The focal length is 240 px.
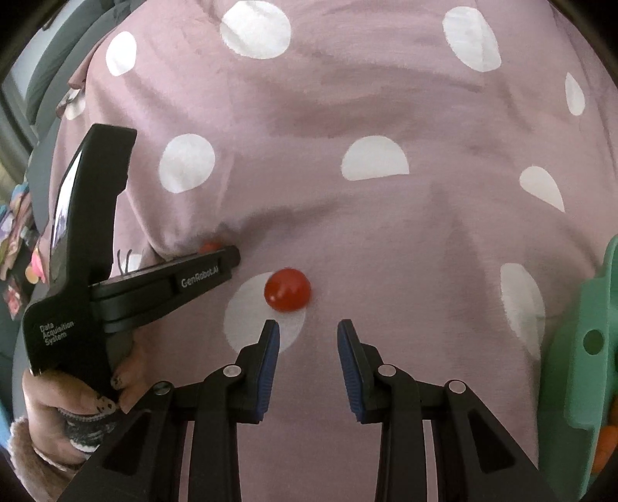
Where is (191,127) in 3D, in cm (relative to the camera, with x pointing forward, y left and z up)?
(19.9, 12.2, 14.4)

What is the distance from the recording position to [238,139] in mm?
211

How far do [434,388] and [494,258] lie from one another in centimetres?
9.6

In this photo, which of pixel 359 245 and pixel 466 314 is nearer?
pixel 466 314

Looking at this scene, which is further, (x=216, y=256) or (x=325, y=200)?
(x=325, y=200)

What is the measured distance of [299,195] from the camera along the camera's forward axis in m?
0.188

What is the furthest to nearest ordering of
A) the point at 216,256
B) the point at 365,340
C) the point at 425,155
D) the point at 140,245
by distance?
the point at 140,245
the point at 425,155
the point at 365,340
the point at 216,256

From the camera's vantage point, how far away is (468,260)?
12.1cm

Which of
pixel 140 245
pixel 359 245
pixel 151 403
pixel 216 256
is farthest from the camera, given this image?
pixel 140 245

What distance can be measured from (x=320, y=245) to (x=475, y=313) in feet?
0.395

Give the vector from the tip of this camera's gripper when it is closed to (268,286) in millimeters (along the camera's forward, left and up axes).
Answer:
(36, 29, 21)

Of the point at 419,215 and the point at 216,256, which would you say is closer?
the point at 216,256

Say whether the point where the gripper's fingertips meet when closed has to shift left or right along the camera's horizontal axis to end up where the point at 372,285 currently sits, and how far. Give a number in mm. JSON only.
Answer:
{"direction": "right", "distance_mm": 42}

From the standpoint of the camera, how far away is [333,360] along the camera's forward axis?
0.140m

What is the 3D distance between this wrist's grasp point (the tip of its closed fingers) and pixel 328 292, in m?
0.042

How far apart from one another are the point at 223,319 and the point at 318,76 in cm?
21.8

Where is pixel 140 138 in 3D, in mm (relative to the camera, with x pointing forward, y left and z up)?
(190, 187, 141)

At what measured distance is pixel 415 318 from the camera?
13.5 centimetres

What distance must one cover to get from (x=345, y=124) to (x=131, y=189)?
223mm

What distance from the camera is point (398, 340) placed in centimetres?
13.3

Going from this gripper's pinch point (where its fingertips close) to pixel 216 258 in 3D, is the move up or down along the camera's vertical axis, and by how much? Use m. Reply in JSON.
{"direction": "up", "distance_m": 0.040}

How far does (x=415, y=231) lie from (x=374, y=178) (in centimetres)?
5.6

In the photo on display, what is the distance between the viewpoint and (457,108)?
155 millimetres

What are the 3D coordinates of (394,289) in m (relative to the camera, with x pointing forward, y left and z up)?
(0.149, -0.057, -0.016)

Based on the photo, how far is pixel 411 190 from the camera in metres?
0.162

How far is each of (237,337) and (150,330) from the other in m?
0.092

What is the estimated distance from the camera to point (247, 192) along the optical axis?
202 millimetres
